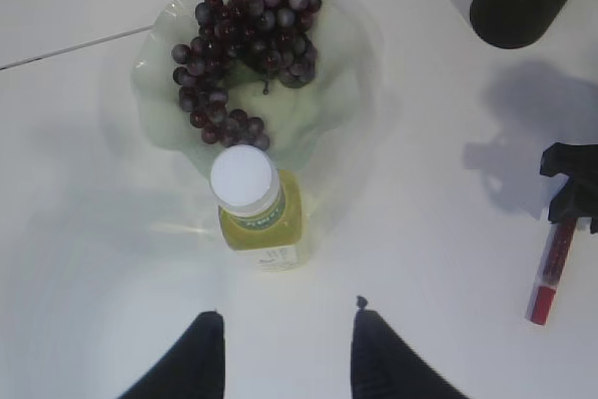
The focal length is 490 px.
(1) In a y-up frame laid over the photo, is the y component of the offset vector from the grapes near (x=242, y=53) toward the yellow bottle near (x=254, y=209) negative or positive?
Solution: Negative.
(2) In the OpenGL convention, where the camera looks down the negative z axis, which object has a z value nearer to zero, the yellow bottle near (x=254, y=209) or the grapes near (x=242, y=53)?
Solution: The yellow bottle.
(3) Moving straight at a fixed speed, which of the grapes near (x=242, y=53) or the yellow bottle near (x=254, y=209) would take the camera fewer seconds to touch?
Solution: The yellow bottle.
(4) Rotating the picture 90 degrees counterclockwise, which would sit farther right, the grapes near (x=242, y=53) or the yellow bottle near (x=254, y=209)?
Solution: The yellow bottle.
